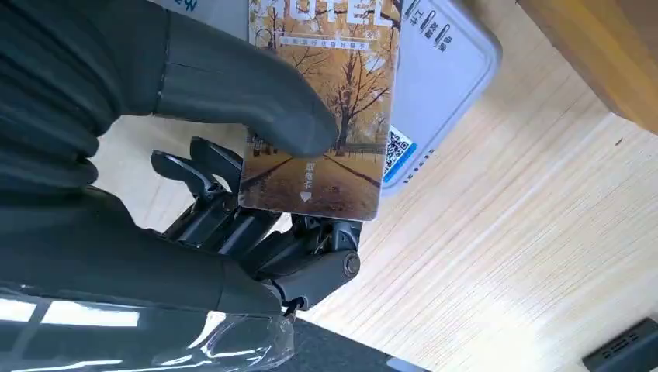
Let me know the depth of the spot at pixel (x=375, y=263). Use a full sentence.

The camera sees the spot at pixel (x=375, y=263) at a depth of 0.219 metres.

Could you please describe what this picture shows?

A black robotic hand is holding a card printed with an autumn tree scene above a light wood-grain surface, with a pale grey-blue device that has a QR code on it behind the card.

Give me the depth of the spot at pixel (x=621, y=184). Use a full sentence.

The estimated depth of the spot at pixel (x=621, y=184) from the camera is 0.216 metres.

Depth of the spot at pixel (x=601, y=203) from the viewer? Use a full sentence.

The camera sees the spot at pixel (x=601, y=203) at a depth of 0.222 metres.

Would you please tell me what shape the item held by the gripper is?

Rectangular with rounded corners

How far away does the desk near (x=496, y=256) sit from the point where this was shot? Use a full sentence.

From where the picture was taken, the desk near (x=496, y=256) is about 0.230 metres away.

